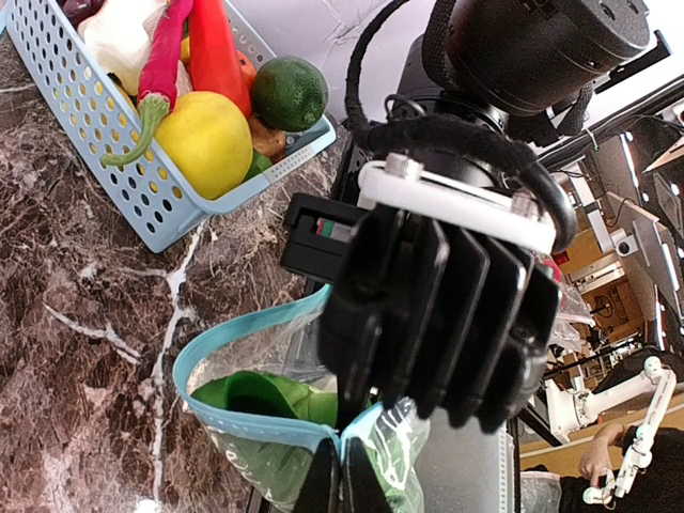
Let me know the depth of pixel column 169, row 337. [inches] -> 9.1 inches
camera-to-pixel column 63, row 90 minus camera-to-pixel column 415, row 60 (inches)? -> 1.4 inches
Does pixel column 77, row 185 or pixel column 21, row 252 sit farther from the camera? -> Pixel column 77, row 185
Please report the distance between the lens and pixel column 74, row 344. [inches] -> 7.0 inches
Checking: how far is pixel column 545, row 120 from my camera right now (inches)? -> 6.3 inches
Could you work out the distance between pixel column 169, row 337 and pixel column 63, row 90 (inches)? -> 7.6 inches
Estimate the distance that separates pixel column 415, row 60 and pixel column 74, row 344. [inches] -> 9.7 inches
